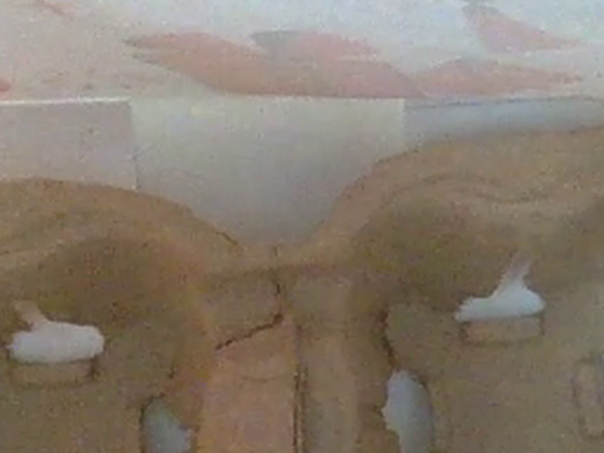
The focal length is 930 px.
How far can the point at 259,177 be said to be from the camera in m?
0.22

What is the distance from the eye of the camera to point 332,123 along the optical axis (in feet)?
0.71

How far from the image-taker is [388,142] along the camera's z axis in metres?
0.22

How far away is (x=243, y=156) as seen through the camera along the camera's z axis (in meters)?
0.22

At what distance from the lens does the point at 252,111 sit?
216 mm

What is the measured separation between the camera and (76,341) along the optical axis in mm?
203

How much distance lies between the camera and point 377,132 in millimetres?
217

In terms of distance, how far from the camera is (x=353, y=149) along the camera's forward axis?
0.22 m
